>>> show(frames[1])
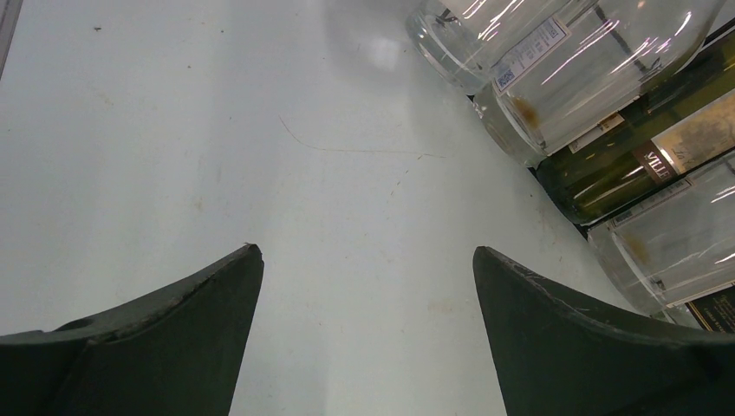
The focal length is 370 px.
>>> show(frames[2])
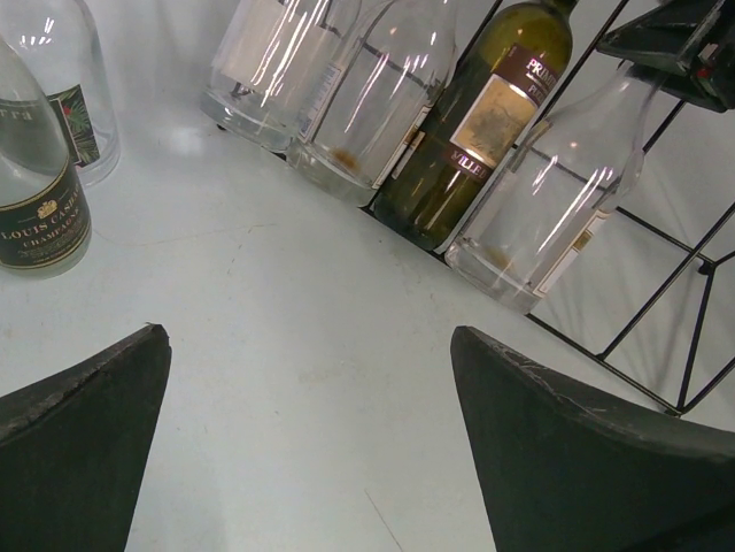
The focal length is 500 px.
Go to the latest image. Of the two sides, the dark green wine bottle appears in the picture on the right.
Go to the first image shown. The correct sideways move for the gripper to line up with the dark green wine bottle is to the right.
